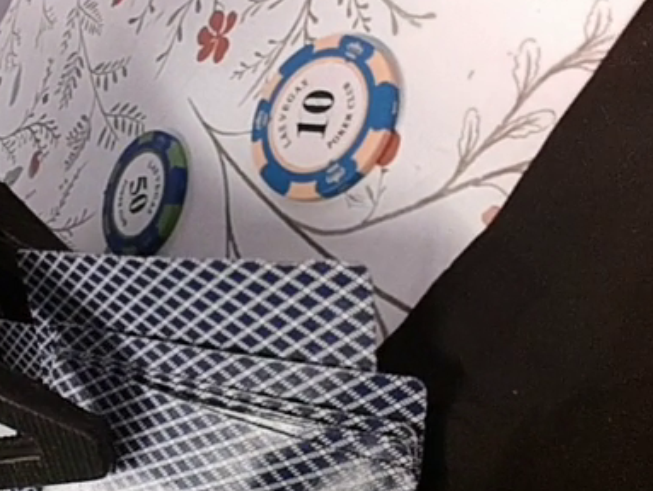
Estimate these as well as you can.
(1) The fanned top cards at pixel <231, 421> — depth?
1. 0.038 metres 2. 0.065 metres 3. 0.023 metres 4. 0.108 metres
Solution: 4.
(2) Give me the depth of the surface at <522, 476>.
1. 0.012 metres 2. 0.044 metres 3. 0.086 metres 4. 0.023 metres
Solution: 3.
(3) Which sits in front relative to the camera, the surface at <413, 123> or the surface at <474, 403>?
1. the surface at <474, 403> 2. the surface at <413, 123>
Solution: 1.
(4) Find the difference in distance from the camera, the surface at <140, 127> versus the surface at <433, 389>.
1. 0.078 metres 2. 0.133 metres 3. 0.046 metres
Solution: 1.
